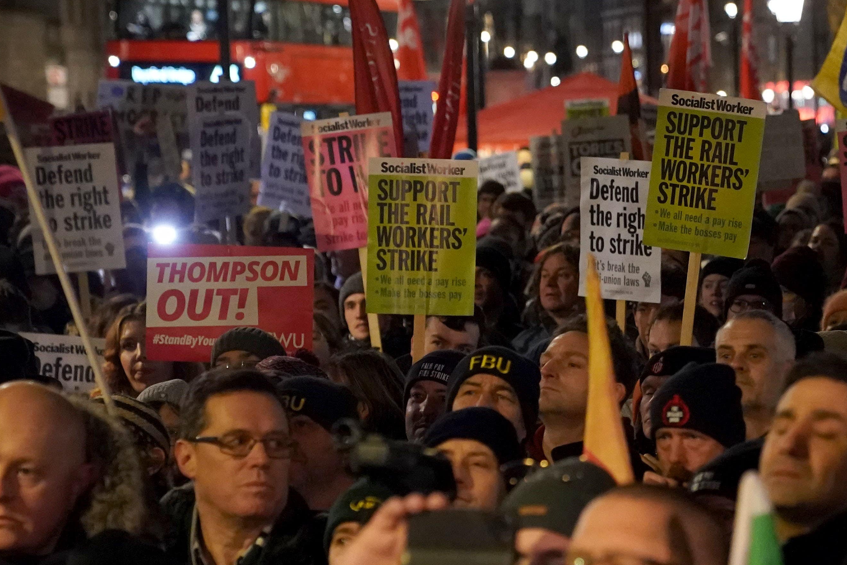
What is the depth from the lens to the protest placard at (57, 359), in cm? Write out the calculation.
Edge pixels: (22, 335), (94, 387)
Actual size across the view ~ 39.7 cm
Size in pixels = sqrt((94 - 22)**2 + (387 - 335)**2) = 89 px
Focal length ~ 2160 px
Distance = focal length * actual size / size in pixels = 2160 * 39.7 / 89 = 963.5 cm
